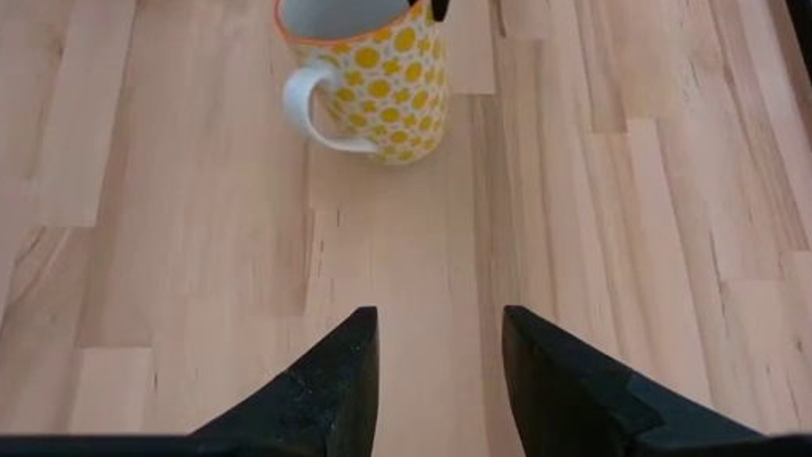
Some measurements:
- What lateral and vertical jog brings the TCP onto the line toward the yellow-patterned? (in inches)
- Move 0.7 inches to the left and 1.0 inches up to align with the yellow-patterned.
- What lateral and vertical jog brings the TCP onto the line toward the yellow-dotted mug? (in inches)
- Move 1.1 inches to the left and 2.3 inches up to align with the yellow-dotted mug.
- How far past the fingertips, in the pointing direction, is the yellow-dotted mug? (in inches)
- I'd say 6.6 inches.
